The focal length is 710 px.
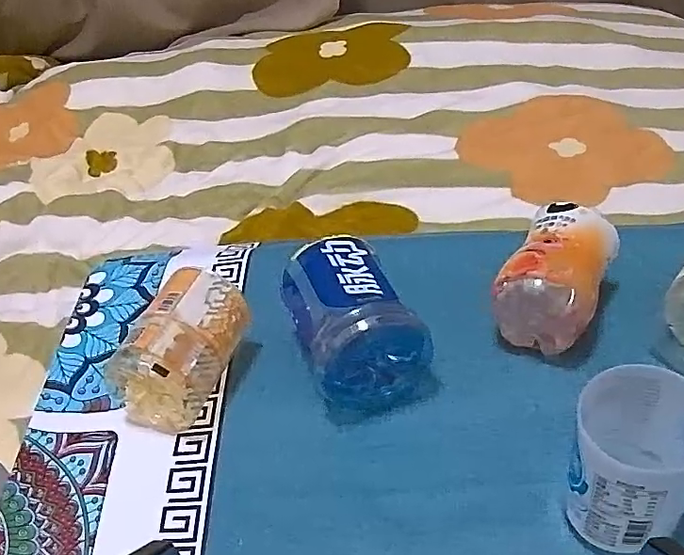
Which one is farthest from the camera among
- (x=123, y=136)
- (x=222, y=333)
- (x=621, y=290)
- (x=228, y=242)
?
(x=123, y=136)

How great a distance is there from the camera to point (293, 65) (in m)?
1.15

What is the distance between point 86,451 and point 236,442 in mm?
94

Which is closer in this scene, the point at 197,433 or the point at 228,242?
the point at 197,433

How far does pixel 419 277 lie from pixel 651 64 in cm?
84.2

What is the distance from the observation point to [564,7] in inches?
50.77

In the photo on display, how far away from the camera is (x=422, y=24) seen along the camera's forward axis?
119.6 centimetres

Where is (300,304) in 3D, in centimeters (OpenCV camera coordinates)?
(-2.3, 1.5, 39.0)

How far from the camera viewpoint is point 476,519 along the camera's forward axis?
0.33 meters

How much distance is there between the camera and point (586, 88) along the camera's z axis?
3.325 ft

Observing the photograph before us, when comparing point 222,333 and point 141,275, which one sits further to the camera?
point 141,275

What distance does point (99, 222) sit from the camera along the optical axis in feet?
3.01

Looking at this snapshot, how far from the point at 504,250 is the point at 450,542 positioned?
0.23m

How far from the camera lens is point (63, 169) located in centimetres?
104.8

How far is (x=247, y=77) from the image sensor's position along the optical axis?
1151 mm

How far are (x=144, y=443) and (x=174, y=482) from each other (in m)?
0.04

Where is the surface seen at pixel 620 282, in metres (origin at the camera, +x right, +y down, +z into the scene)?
(0.183, 0.000, 0.440)

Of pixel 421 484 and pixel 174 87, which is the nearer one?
pixel 421 484

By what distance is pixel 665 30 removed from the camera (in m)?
1.19

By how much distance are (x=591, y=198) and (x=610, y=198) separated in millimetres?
23

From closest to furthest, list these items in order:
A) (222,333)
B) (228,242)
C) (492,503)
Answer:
1. (492,503)
2. (222,333)
3. (228,242)

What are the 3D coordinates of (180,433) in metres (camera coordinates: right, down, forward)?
(-0.095, 0.088, 0.393)

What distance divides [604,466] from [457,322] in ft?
0.58
